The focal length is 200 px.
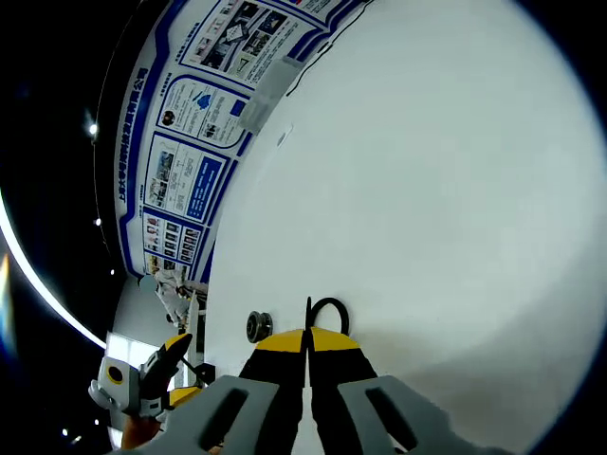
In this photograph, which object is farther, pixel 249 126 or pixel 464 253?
pixel 249 126

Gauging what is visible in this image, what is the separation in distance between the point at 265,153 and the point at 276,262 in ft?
1.481

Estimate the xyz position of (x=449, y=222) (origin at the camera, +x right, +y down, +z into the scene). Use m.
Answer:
(0.078, -0.007, 0.091)

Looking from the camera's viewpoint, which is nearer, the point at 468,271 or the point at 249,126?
the point at 468,271

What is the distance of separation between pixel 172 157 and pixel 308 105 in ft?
7.576

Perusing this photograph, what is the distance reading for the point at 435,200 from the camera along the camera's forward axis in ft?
0.331

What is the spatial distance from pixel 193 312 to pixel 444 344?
219.5 cm

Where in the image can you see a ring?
(329, 305)

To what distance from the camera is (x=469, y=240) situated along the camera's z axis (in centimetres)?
7.7

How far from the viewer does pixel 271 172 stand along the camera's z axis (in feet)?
1.405

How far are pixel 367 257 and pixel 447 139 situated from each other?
0.102 meters

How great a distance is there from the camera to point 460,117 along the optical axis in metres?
0.090

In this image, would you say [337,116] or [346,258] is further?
[337,116]

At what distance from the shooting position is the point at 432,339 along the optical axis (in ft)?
0.255

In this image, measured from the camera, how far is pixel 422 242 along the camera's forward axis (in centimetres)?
10.3

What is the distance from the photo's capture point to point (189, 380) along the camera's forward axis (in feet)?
3.783

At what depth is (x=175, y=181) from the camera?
2.122 meters

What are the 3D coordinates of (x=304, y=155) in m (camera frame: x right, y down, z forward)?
(-0.004, -0.123, 0.296)
